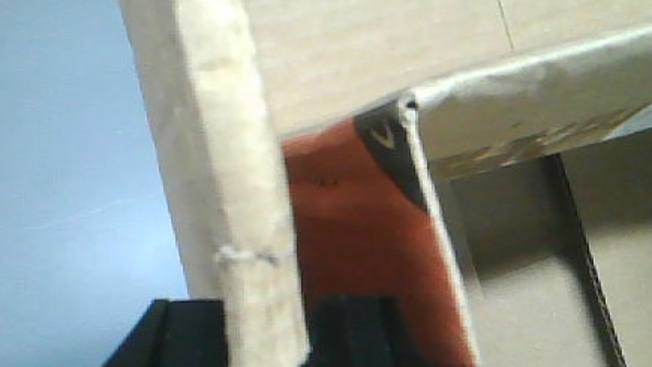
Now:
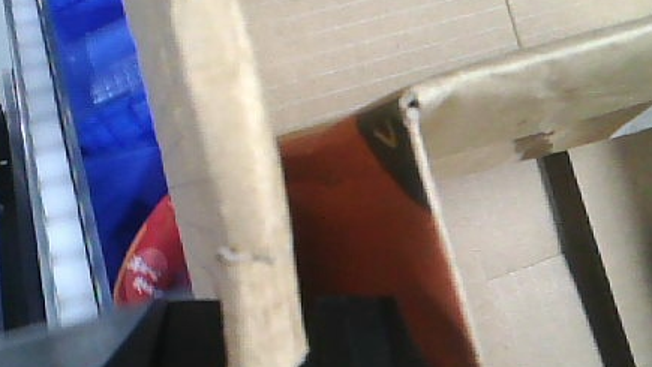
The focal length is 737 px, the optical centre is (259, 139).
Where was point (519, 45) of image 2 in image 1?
[544, 37]
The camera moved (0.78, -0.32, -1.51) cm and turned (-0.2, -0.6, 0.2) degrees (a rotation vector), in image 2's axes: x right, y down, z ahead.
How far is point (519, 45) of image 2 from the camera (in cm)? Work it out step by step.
In image 1: (544, 37)
Lens distortion: small
With the camera's turn undone = (544, 37) rotated by (0.2, 0.6, -0.2) degrees = (553, 33)
Parallax in x = 553 - 519 = 34 px
Pixels from centre = 553 - 259 = 294 px
Depth = (focal length * move right - pixels from centre * move ahead) / parallax = (737 * 0.78 - 294 * (-1.51)) / 34 = (574.86 - (-443.94)) / 34 = 1018.8 / 34 = 30.0 cm
